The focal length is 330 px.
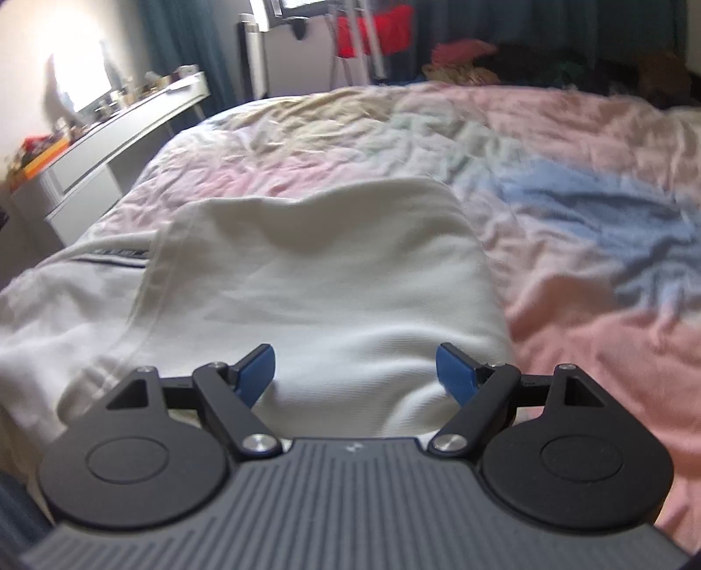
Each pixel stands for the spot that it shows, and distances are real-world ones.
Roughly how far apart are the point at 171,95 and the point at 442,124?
1595 mm

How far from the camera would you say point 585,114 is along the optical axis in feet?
1.355

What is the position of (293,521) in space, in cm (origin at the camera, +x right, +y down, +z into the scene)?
(-1.0, 3.7, 3.8)

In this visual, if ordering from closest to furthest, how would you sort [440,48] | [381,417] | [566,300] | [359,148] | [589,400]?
[589,400] → [381,417] → [566,300] → [359,148] → [440,48]

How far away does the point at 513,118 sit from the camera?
17.51 inches

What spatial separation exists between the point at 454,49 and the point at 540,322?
1.480 m

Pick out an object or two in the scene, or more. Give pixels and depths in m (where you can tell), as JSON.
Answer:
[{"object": "white garment", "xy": [333, 263]}, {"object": "bed", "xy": [570, 184], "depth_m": 0.316}]

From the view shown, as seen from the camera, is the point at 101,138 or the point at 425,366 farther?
the point at 101,138

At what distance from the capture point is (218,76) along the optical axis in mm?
1596

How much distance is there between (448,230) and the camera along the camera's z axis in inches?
9.84

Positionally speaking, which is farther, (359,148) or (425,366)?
(359,148)

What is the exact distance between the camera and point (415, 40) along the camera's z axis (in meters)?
1.321

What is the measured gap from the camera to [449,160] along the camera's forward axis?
392 millimetres

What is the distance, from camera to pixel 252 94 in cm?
103.7

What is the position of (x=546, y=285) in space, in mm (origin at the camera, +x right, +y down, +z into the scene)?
(145, 8, 222)

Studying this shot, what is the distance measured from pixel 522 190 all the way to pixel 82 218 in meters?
1.426

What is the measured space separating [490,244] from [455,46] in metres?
1.415

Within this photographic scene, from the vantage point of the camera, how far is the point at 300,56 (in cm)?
157.0
